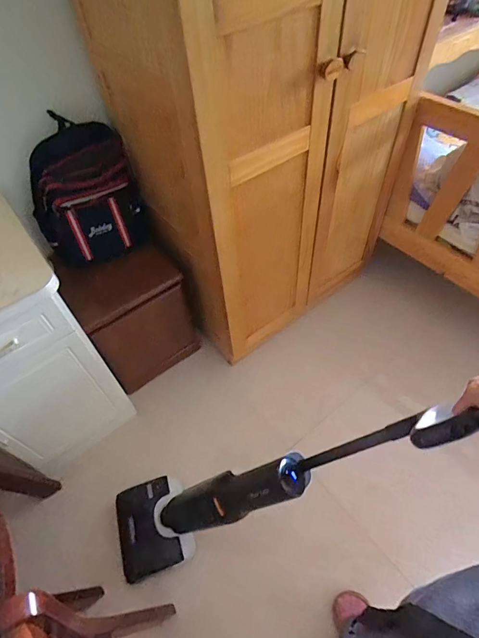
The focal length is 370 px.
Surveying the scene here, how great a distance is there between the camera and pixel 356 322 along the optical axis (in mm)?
1810

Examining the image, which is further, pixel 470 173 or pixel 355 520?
pixel 470 173

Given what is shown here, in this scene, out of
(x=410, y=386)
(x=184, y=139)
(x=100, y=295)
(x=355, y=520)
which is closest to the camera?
(x=184, y=139)

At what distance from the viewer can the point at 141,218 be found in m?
1.253

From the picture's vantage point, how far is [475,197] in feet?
4.022

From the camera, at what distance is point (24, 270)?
1010 mm

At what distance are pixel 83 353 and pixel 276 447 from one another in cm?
76.5

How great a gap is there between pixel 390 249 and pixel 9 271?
141.6cm

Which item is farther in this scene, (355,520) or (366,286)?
(366,286)

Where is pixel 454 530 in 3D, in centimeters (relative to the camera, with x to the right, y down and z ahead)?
(64.4, 63.4, 111.4)

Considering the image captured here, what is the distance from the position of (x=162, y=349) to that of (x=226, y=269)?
0.433m

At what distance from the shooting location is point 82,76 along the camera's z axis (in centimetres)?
94.2

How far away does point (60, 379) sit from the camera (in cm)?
107.7

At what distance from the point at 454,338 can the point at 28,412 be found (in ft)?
5.879

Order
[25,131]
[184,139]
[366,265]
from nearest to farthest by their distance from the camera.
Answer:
[184,139] → [25,131] → [366,265]

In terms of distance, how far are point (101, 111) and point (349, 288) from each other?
3.984 ft

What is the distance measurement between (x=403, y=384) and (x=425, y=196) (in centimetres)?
95.1

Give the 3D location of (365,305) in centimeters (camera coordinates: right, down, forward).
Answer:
(60.3, -6.3, 177.5)

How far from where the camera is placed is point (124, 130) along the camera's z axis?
1039 mm

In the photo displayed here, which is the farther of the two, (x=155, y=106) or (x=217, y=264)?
(x=217, y=264)

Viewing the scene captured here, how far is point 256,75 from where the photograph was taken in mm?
764

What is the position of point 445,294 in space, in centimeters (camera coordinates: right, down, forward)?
(95.6, -11.5, 172.3)

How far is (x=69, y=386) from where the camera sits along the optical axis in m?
1.126
